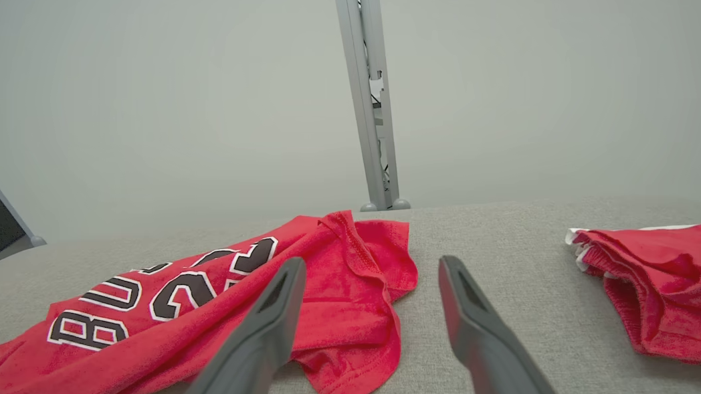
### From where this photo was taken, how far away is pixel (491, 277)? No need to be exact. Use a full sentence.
Along the camera's viewing axis, pixel (491, 277) is 27 cm out.

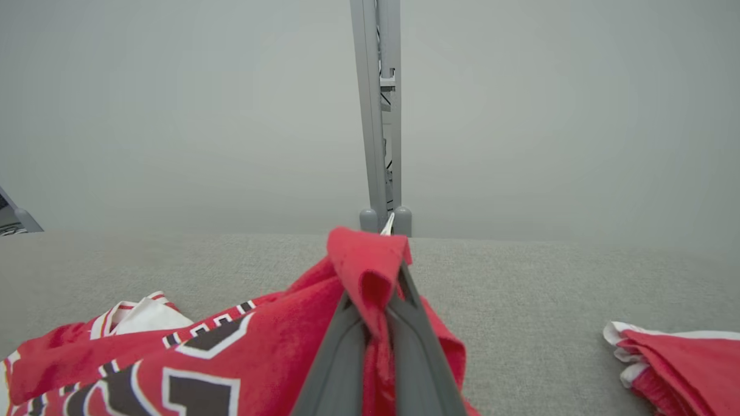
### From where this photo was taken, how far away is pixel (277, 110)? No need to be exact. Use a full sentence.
Along the camera's viewing axis, pixel (277, 110) is 57 cm out.

